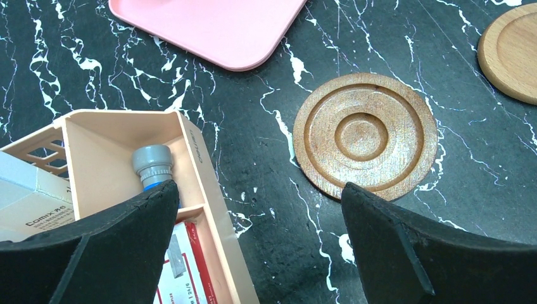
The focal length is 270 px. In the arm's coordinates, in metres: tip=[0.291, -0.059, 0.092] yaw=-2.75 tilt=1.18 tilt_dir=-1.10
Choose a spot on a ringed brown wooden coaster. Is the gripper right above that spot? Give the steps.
Ringed brown wooden coaster: pixel (366, 137)
Spot straight below the gripper: (279, 204)
Offset right in the image ≈ 0.073 m
Offset up in the image ≈ 0.050 m
Image right, in the arm's axes = (cos(yaw), sin(yaw)) = (cos(-2.75), sin(-2.75)) = (-0.924, -0.382)
Image up, in the arm's axes = (-sin(yaw), cos(yaw)) = (0.382, -0.924)
Move = offset right · image right + offset up · image up = 0.073 · (-0.924, -0.382) + 0.050 · (0.382, -0.924) = (-0.048, -0.074) m
Target = tip + move = (0.291, -0.059) + (-0.048, -0.074) = (0.243, -0.133) m
Length of the move = √((-0.048)² + (-0.074)²) = 0.088 m
Lined up (within 0.02 m)? 0.088 ≥ 0.02, so no
